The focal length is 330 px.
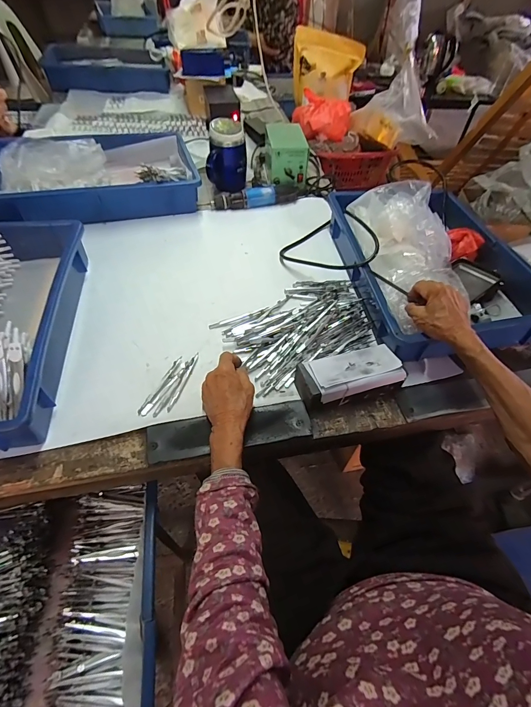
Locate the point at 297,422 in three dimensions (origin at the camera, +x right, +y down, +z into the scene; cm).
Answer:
(4.5, 9.7, 45.1)

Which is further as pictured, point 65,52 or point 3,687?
point 65,52

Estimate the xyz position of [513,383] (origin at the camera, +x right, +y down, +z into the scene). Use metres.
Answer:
(0.290, 0.037, 0.380)

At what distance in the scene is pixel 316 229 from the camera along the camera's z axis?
771 millimetres

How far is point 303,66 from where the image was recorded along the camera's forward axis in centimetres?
127.3

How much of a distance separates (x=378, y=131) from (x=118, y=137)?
0.805 meters

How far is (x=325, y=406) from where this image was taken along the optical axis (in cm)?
48.3

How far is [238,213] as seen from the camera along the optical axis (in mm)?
834

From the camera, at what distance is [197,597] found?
0.930 ft

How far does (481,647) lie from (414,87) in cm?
139.0

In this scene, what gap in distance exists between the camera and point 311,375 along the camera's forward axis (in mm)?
463

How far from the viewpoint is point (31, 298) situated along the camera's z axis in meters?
0.617

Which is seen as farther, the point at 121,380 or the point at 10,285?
the point at 10,285

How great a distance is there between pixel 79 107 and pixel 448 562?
168.4 centimetres

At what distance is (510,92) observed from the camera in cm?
107.6

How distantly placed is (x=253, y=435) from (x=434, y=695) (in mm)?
291

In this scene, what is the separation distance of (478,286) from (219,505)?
0.606m

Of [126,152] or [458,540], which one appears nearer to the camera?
[458,540]

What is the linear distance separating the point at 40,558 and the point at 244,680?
411mm

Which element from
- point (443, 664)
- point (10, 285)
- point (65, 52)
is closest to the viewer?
point (443, 664)

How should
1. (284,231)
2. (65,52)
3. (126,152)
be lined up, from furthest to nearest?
(65,52) > (126,152) > (284,231)

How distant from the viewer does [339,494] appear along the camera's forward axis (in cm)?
105.7

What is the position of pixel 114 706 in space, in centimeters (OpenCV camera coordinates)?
(-18.4, 43.2, 37.7)
